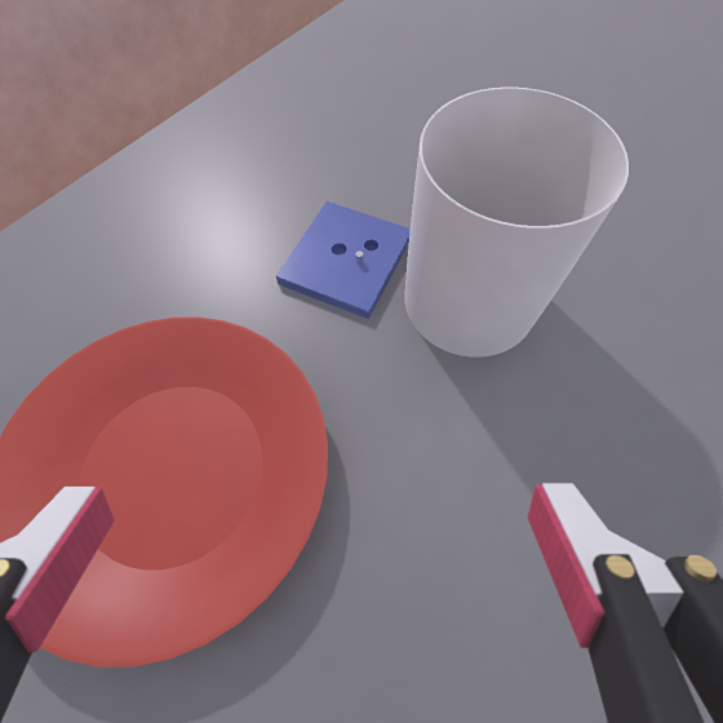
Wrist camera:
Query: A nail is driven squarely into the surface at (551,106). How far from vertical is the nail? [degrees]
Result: 90
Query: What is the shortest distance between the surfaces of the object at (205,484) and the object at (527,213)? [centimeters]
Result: 9
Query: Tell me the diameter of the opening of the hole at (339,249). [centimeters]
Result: 1
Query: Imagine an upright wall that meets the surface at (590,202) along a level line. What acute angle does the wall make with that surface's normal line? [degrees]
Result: 90
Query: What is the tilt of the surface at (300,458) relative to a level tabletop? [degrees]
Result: 31
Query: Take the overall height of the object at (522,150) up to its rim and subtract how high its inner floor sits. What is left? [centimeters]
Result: 12
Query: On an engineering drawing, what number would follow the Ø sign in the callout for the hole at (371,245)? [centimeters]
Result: 1
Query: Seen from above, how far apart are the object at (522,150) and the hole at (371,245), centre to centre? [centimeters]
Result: 8
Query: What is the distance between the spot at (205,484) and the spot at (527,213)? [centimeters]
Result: 27
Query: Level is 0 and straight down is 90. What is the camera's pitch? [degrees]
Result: 63
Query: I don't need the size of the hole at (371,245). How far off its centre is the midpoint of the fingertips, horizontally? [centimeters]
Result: 21
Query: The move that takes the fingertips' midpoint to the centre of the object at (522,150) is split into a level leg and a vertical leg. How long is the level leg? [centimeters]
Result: 19
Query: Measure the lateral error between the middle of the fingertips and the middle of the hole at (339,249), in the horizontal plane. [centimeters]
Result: 21
